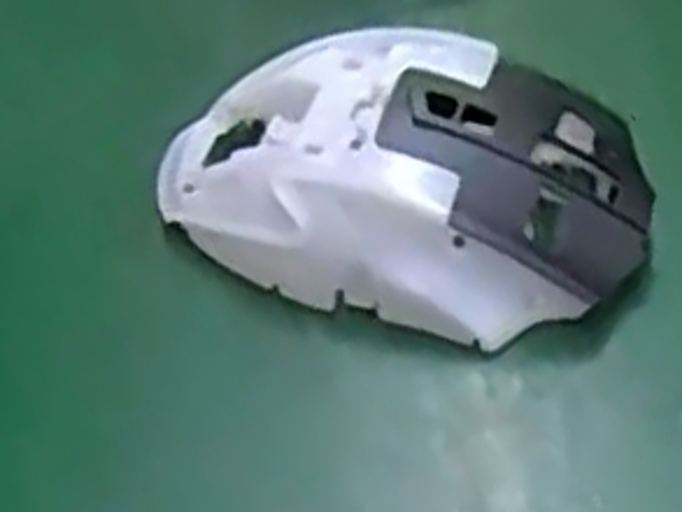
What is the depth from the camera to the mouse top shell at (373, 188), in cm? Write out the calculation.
Opposite edges: (175, 135), (649, 254)
Real size parallel to the image plane ≈ 11.2 cm
Size in the image = √((649 - 175)² + (254 - 135)²) = 489 px
Focal length ≈ 1510 px
Distance = focal length · real size / size in the image = 1510 · 11.2 / 489 = 34.6 cm
